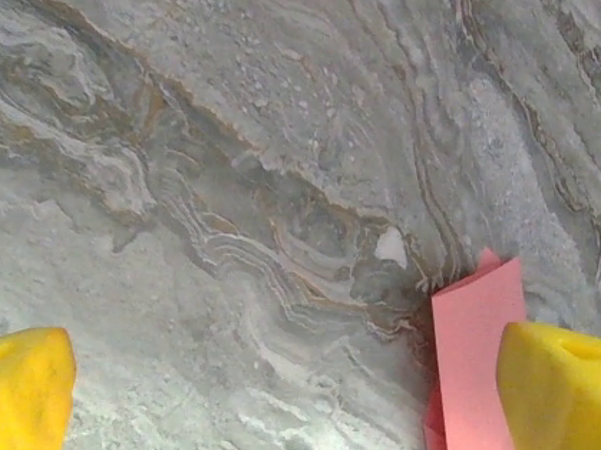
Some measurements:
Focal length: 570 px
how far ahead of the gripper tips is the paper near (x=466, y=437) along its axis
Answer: approximately 12 cm
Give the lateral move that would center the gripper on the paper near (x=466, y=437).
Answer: right 9 cm
